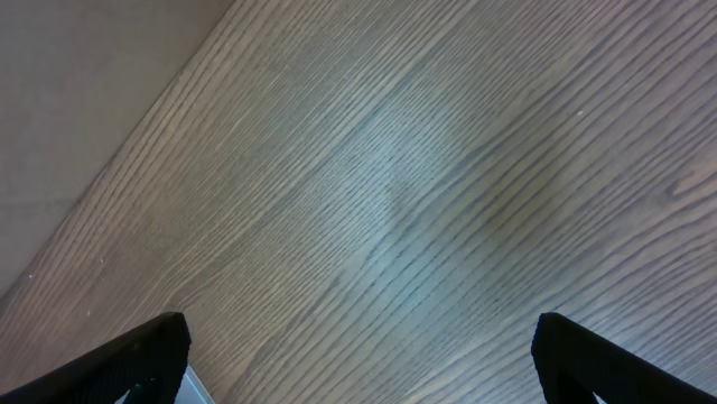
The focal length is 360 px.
closest between pixel <145, 293> and pixel <556, 132>: pixel <556, 132>
pixel <225, 116> vs pixel <688, 24> farther: pixel <225, 116>
Euclidean distance pixel <688, 24> to pixel <225, 116>: 0.37m
pixel <550, 181> depth value: 0.29m
